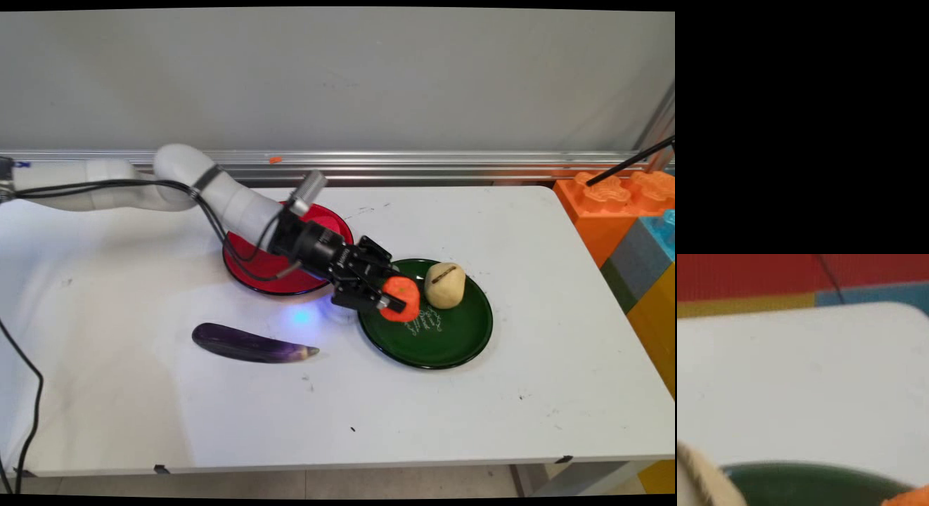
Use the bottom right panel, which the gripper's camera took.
depth at the point at (858, 262):
892 mm
camera distance difference the point at (922, 346) vs the point at (843, 476):
211 mm
depth to the point at (891, 299):
938 mm
